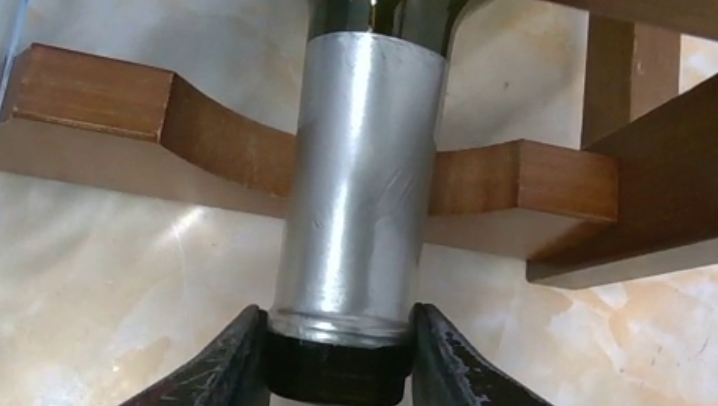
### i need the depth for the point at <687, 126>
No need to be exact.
About 12 centimetres

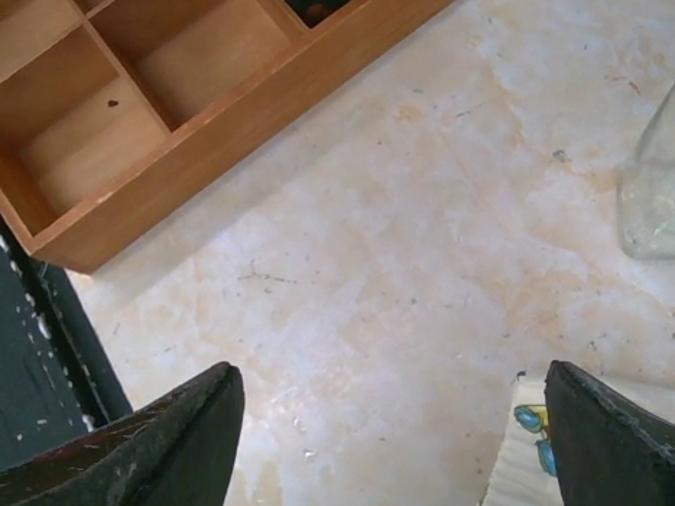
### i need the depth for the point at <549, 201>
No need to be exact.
About 32 centimetres

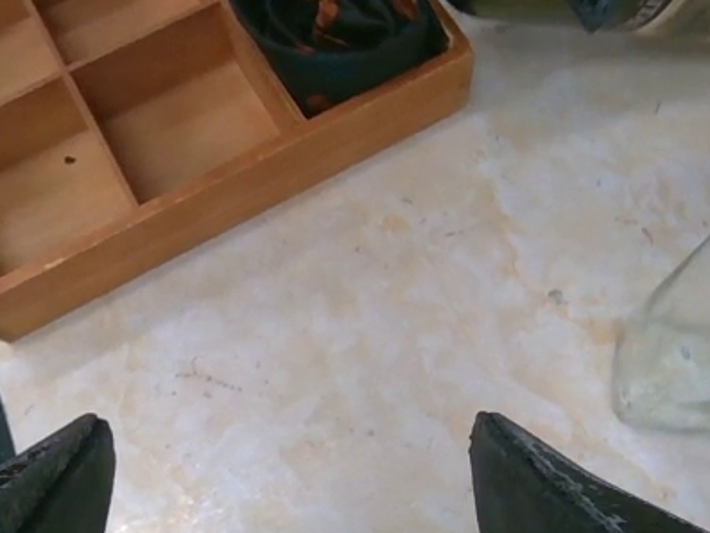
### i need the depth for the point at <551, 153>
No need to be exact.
About 41 centimetres

